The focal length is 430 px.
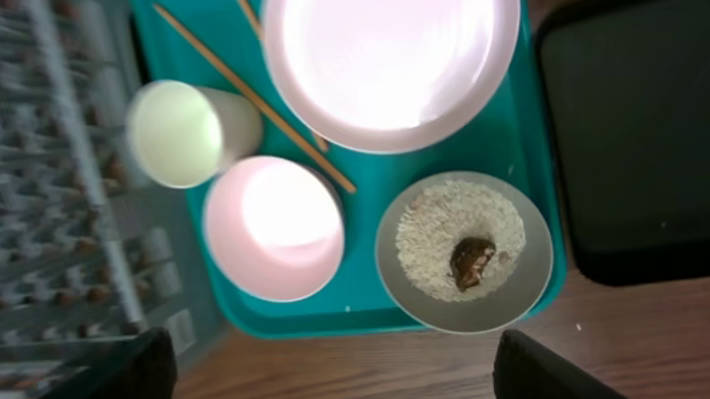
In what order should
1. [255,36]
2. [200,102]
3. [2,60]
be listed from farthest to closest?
[2,60] > [255,36] > [200,102]

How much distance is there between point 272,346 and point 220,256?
12.2 centimetres

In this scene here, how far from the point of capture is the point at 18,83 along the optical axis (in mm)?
406

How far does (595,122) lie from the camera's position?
0.309 m

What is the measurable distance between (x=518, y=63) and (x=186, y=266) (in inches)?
12.44

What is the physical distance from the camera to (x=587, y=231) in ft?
1.072

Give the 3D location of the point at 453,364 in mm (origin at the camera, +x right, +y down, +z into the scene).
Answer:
(84, 143, 381)

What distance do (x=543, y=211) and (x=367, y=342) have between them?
19.0 cm

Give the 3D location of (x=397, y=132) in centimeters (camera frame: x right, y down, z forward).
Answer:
(3.2, -5.2, 33.7)

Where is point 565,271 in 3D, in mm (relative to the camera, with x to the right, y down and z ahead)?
(155, 53, 329)

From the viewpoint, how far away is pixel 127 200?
334mm

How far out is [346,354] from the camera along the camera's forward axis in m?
0.407

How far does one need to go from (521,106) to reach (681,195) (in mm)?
123

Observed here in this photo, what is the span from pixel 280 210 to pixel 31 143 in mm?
276

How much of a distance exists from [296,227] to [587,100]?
0.793ft

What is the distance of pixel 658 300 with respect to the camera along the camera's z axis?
329 mm

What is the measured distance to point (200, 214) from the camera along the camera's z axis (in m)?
0.395

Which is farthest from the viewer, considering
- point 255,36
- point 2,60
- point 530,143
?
point 2,60

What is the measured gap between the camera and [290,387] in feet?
1.416

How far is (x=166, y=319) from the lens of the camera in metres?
0.351

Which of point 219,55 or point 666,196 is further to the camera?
point 219,55

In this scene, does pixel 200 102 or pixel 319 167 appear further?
pixel 319 167
